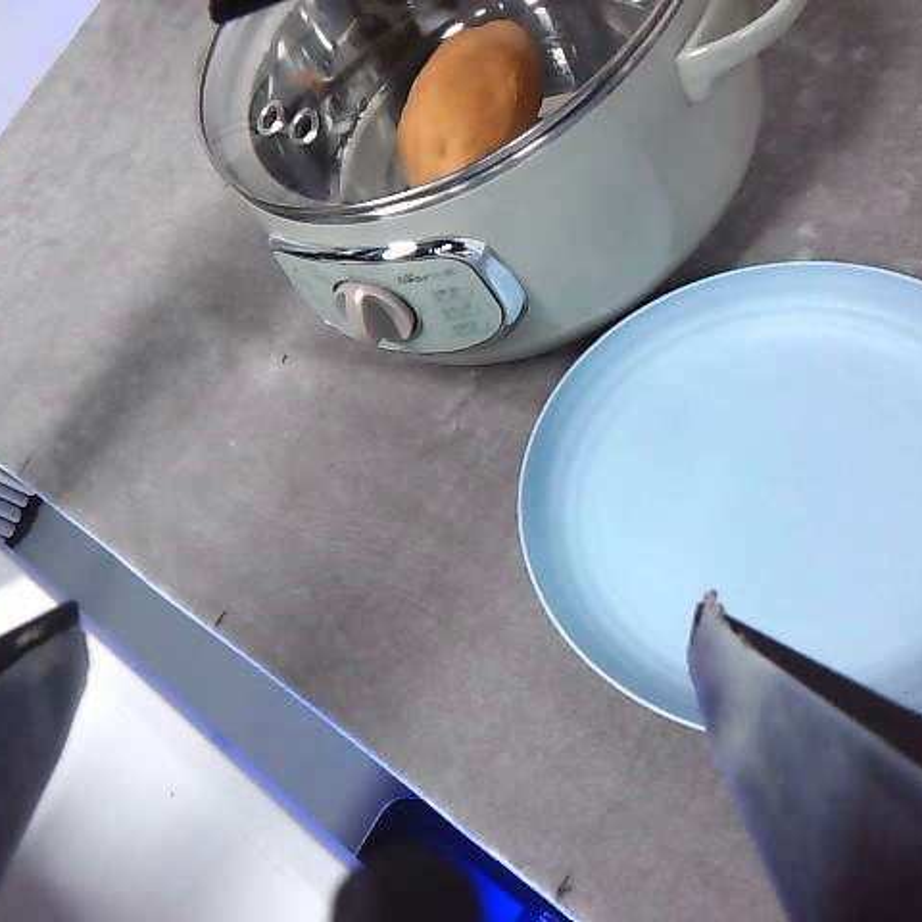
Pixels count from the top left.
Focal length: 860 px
* **offset from gripper axis to the potato:** right by 39mm; up by 83mm
